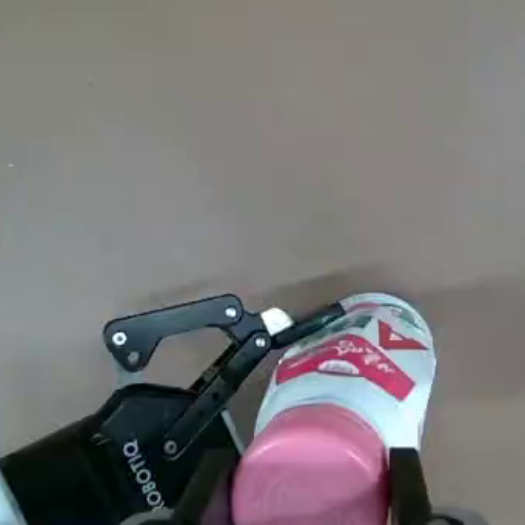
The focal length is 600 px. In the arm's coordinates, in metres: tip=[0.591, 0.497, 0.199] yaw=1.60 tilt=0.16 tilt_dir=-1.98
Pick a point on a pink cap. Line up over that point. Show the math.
Pink cap: pixel (310, 491)
Spot straight below the gripper: (315, 471)
Error right in the picture ≈ 0.002 m
Error up in the picture ≈ 0.002 m
Picture right, in the arm's axes = (cos(yaw), sin(yaw)) = (cos(1.60), sin(1.60)) = (-0.029, 1.000)
Picture up, in the arm's axes = (-sin(yaw), cos(yaw)) = (-1.000, -0.029)
Move = error right × picture right + error up × picture up = 0.002 × (-0.029, 1.000) + 0.002 × (-1.000, -0.029) = (-0.002, 0.002) m
New position = tip + move = (0.591, 0.497) + (-0.002, 0.002) = (0.589, 0.499) m
Length of the move = √((-0.002)² + 0.002²) = 0.003 m
Lined up already (within 0.02 m)? 0.003 < 0.02, so yes
